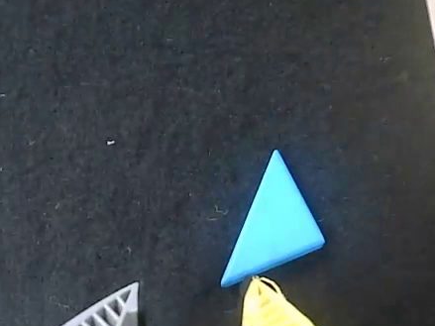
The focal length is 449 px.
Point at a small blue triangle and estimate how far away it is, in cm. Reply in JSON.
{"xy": [273, 224], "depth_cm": 13.9}
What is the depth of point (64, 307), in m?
0.156
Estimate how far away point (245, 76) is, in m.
0.159
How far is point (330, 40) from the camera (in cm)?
15.5
